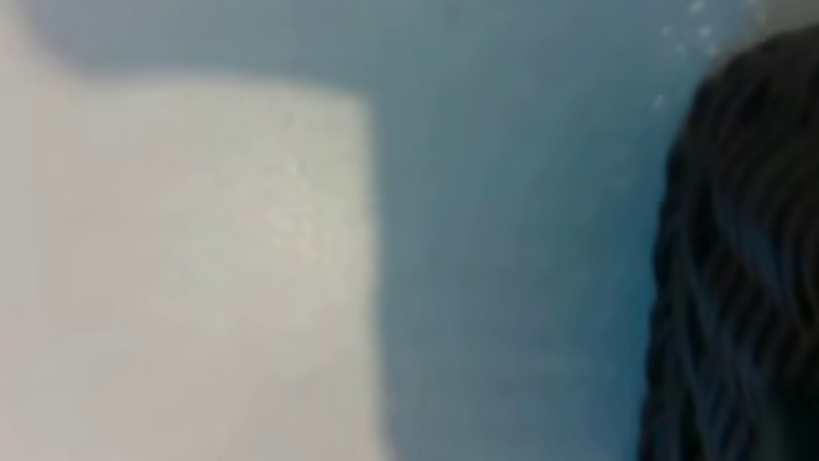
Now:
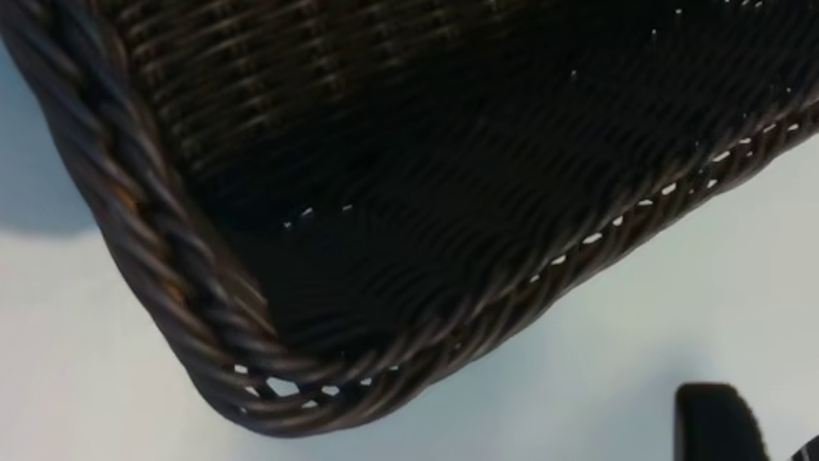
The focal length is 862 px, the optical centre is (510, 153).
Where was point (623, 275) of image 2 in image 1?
out of view
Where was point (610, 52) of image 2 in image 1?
out of view
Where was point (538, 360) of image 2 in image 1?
out of view
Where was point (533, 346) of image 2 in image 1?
out of view
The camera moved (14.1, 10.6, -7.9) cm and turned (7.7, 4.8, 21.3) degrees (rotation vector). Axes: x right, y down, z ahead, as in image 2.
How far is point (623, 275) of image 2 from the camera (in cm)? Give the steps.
Match in image 1: out of view, so can't triangulate
Estimated depth ~ 34.1 cm
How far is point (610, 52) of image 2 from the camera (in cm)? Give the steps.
Match in image 1: out of view, so can't triangulate
Estimated depth ~ 29.3 cm
